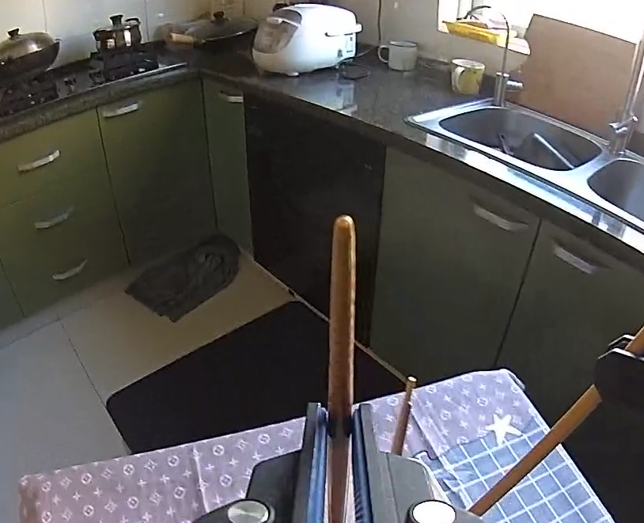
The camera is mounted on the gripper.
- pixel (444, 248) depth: 1058 millimetres
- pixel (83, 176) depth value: 1499 millimetres
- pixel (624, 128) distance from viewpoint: 963 millimetres
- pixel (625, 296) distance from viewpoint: 728 millimetres
